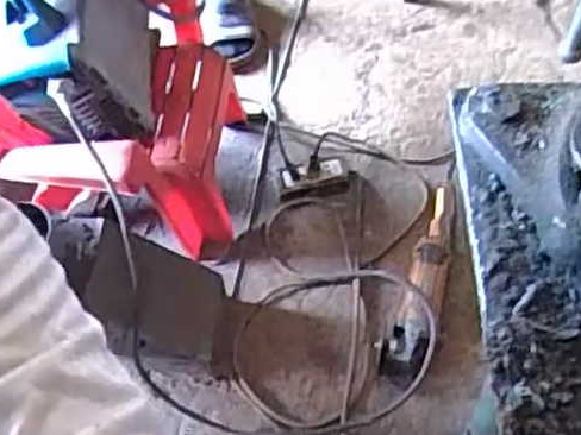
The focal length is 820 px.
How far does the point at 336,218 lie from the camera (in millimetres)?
1472

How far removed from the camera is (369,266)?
4.605 feet

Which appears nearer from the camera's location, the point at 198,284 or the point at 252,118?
the point at 198,284

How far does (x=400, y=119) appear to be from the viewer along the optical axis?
1.59 m

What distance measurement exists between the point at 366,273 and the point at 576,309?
40.09 inches

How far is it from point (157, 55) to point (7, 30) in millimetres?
365

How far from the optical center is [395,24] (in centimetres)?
174.0

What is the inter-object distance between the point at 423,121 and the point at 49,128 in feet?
2.32

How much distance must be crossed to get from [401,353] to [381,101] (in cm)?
56.4

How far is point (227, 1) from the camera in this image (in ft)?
5.46

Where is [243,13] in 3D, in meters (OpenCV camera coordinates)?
(-0.099, -0.432, 1.741)

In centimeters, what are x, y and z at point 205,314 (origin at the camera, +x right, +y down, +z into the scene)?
(-14.1, 16.0, 136.0)

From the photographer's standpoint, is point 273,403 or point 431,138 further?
point 431,138

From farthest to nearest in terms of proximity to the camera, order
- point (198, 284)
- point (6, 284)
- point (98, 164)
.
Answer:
point (198, 284) → point (98, 164) → point (6, 284)

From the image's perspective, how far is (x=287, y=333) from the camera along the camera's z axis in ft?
4.47

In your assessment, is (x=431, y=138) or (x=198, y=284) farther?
(x=431, y=138)

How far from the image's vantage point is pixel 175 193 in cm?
137.9

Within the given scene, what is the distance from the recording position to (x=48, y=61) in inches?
43.25

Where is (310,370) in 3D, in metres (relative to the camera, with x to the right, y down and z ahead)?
(0.032, 0.252, 1.352)

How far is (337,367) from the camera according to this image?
132.8 cm

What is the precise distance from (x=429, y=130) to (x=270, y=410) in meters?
0.62

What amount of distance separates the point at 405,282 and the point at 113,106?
1.803 feet

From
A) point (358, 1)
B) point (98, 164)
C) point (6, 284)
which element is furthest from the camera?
point (358, 1)
